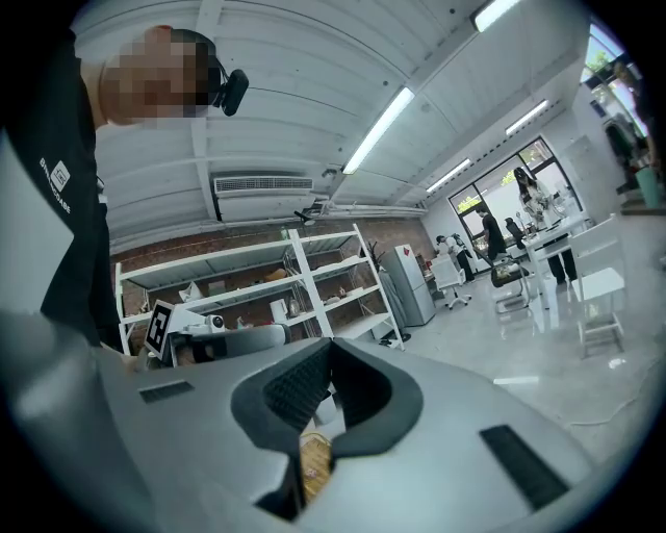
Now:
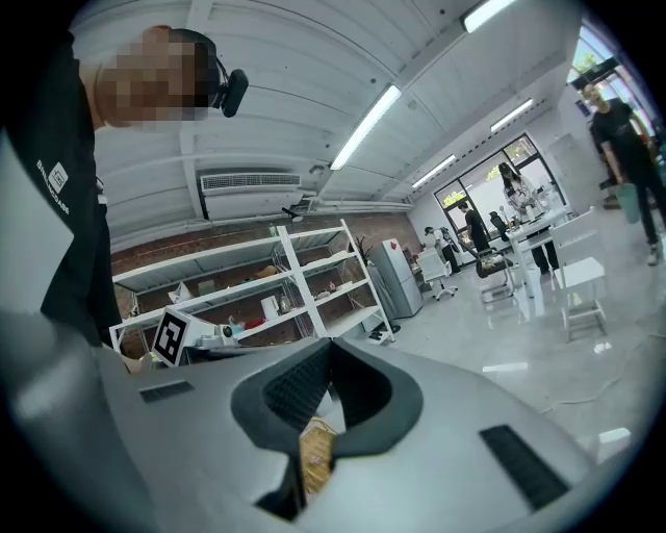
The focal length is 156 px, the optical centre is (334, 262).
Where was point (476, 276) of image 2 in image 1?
[490, 285]
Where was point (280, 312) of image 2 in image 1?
[289, 316]
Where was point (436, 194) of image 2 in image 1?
[451, 199]
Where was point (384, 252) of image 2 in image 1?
[396, 258]
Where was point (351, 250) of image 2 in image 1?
[362, 255]
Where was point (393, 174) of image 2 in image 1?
[407, 178]
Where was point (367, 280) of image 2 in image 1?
[379, 286]
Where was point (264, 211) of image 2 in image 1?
[277, 214]
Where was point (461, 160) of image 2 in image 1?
[476, 165]
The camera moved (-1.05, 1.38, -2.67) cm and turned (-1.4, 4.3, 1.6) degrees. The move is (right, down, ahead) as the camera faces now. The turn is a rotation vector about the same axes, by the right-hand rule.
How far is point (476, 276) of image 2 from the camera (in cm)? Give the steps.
In image 1: (490, 285)
Lens distortion: too large to triangulate
Depth by eye ≈ 277.1 cm
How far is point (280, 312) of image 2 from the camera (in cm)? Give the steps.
In image 1: (289, 316)
Lens distortion: small
Corrected for the turn = (289, 316) rotated by (1.4, -4.3, -1.6) degrees = (278, 314)
Disparity in x = 278 - 280 = -2 px, too small to triangulate
Depth by eye ≈ 169.9 cm
